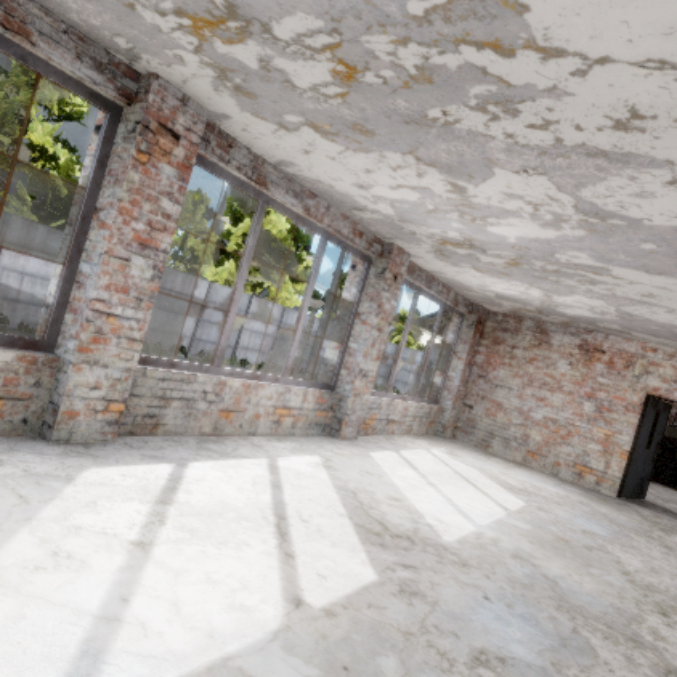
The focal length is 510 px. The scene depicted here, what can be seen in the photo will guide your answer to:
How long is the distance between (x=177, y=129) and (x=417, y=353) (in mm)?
36926

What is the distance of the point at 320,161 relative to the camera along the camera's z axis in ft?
17.4

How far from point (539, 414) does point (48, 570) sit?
10.6 meters

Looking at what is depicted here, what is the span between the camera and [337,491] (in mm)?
5240

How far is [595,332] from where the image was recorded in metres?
10.9

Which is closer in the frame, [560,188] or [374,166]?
[560,188]

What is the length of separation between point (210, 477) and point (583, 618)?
3.19 m

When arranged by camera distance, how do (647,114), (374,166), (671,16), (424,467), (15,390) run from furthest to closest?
(424,467) → (374,166) → (15,390) → (647,114) → (671,16)

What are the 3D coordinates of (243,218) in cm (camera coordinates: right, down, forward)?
(-541, -675, 2931)

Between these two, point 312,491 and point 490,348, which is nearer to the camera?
point 312,491

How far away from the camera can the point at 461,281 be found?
9661 millimetres

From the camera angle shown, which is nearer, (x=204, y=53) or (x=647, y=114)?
(x=647, y=114)

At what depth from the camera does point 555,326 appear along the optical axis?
1140 centimetres

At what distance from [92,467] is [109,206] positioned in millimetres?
2148

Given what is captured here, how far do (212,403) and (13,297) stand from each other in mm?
15376

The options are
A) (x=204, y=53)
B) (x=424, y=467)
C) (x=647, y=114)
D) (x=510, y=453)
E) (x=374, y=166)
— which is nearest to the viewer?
(x=647, y=114)

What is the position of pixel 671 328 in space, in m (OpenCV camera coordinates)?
(5.46, -0.16, 8.36)

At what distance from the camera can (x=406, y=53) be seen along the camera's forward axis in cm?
301

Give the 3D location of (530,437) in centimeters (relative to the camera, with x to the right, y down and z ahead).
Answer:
(426, 220, 1131)

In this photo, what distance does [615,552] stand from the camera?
5954 millimetres

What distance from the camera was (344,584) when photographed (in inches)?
128

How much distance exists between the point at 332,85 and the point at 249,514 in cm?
323

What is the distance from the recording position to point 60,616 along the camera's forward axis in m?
2.22
